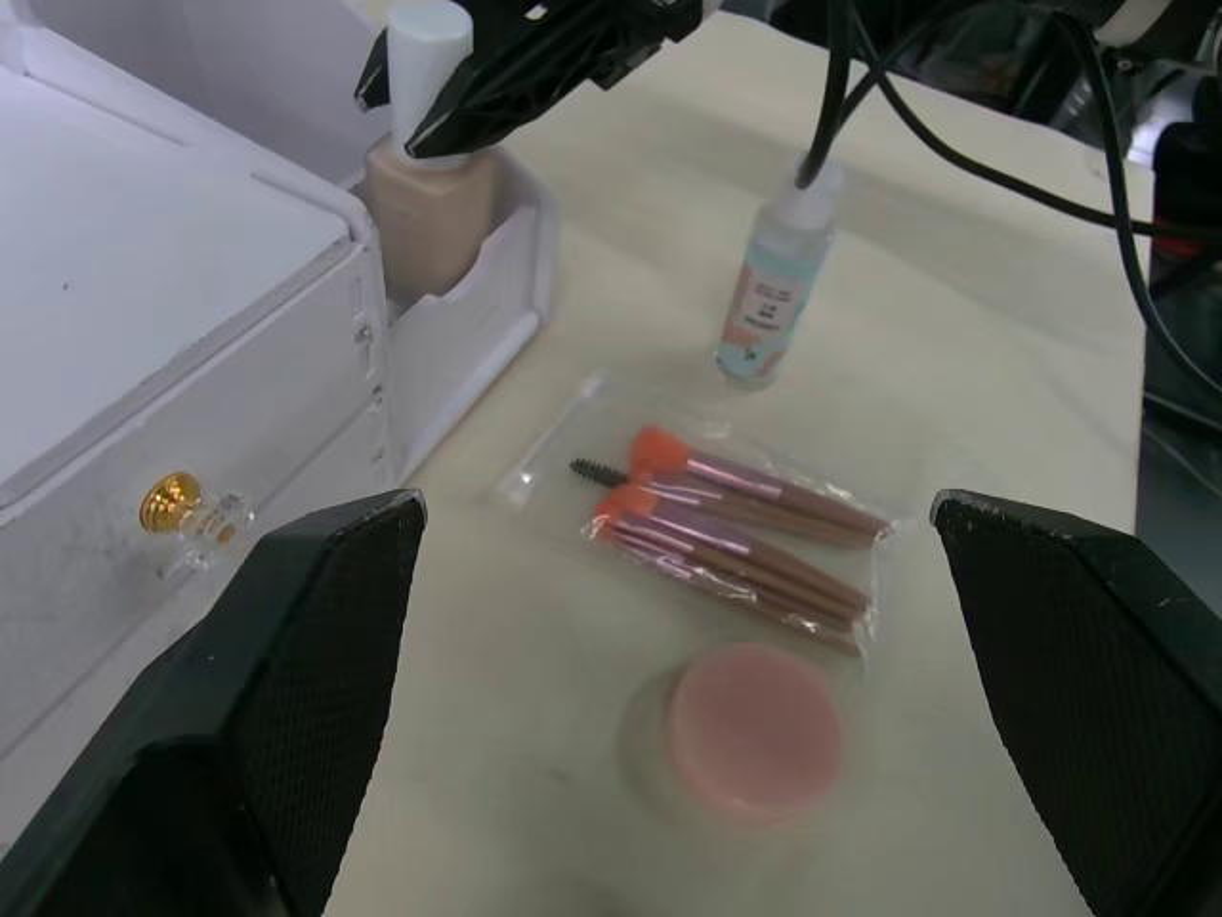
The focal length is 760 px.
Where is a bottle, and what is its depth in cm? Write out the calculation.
Pixel: (795, 224)
Edge pixels: (745, 260), (814, 283)
Span in the image = √((814 - 745)² + (283 - 260)²) = 73 px
Real span ≈ 3.0 cm
Distance = focal length · real span / span in the image = 760 · 3.0 / 73 = 31.2 cm
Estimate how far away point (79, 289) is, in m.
0.169
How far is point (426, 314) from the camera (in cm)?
25.3
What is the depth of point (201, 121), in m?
0.200
